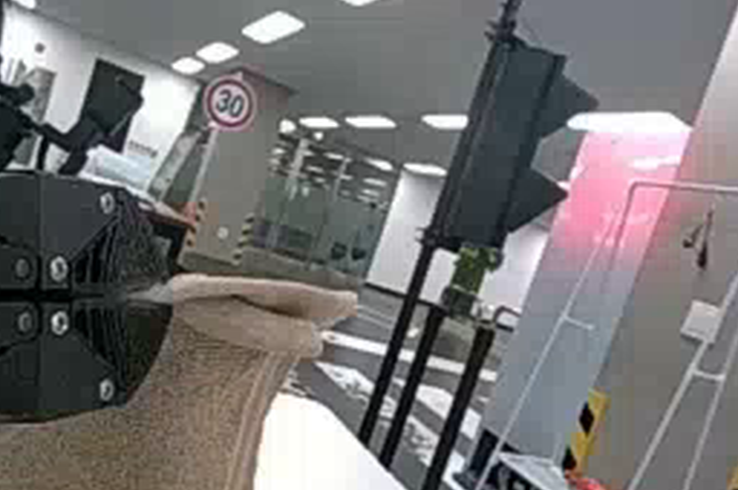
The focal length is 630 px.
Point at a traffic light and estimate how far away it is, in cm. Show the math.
Position in the image: (497, 194)
Opposite edges: (485, 242), (553, 52)
Apparent size = √((553 - 485)² + (242 - 52)²) = 202 px
Actual size ≈ 69.5 cm
Depth = focal length · actual size / apparent size = 630 · 69.5 / 202 = 216.8 cm
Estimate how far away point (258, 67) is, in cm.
773.2
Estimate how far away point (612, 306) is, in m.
2.446
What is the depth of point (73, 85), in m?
7.791
